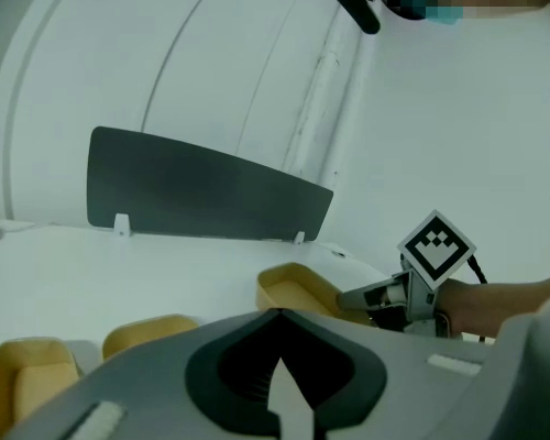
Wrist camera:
Looking at this photo, what's the depth of the surface at <314, 216>?
67.5 cm.
Tell me the distance from the viewpoint to the surface at <196, 94>.
41.0 cm.
How far is it from the dark divider screen at <202, 194> over to the surface at <140, 270>?
23.7 cm.
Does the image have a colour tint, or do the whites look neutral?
The image has a cool, slightly green tint, so the whites don't look neutral.
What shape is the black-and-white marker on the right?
A square, tilted like a diamond
Which object has the greater depth, the dark divider screen at <202, 194> or the surface at <140, 270>?
The dark divider screen at <202, 194>.
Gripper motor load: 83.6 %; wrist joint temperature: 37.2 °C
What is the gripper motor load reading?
83.6 %
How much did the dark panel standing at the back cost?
I can't tell what the panel cost from a photo.
